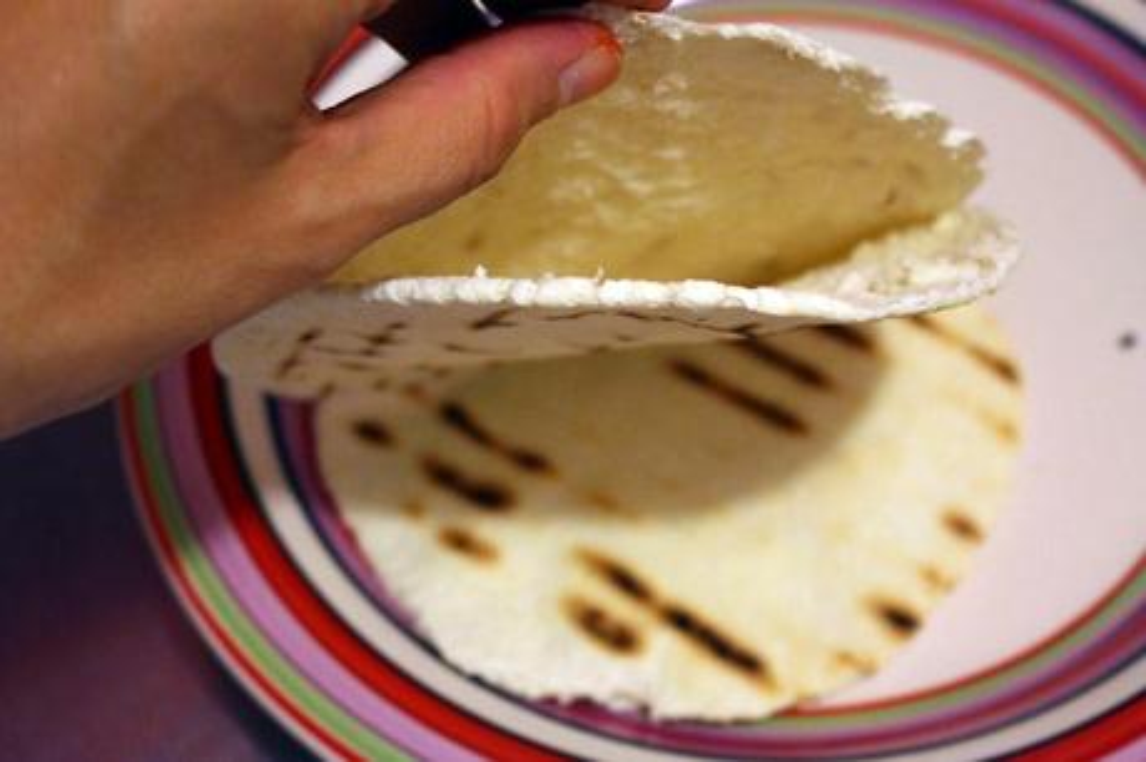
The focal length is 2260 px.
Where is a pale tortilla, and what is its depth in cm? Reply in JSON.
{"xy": [658, 222], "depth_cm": 41.2}
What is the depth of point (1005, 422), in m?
0.46
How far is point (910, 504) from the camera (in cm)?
45.3
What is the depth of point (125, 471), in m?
0.46
